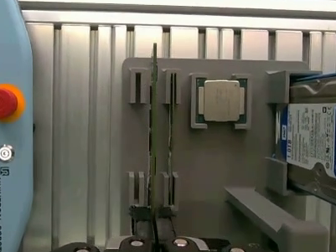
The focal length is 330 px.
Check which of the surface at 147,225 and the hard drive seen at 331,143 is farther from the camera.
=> the hard drive seen at 331,143
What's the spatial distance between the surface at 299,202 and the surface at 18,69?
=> 33.6 cm
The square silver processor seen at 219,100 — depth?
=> 35.4 cm
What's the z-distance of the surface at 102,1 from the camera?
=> 35.2 cm
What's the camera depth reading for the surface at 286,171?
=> 34.3 cm
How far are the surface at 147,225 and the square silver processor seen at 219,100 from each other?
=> 23.6 cm
